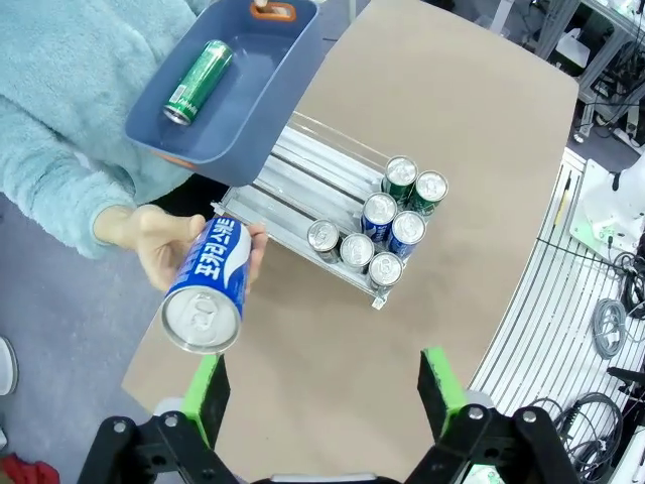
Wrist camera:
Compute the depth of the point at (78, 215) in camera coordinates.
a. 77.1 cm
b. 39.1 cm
b
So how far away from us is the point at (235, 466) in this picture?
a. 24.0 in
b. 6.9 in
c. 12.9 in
a
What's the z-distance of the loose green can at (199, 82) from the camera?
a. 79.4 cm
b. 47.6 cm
b
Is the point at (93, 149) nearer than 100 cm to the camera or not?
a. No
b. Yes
b
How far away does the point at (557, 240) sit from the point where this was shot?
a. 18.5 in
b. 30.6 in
b
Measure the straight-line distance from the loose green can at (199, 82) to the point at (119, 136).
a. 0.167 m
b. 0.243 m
a
